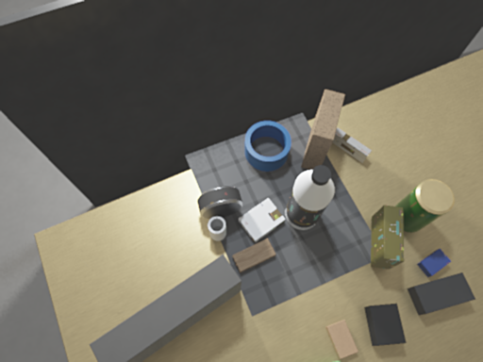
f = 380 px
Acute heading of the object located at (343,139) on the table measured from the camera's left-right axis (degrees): 40
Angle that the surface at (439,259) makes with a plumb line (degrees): 90
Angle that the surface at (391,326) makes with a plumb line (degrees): 90
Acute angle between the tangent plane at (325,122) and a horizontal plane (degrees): 0
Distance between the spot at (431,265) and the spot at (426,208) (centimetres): 13.3
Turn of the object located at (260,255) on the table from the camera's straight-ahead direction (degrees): 62
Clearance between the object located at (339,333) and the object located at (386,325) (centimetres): 3.0
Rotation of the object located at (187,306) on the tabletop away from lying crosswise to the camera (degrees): 35
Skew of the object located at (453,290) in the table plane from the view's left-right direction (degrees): 15
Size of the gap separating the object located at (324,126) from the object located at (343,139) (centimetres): 0.6
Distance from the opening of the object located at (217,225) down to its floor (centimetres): 4.8
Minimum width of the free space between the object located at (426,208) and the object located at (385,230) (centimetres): 0.6
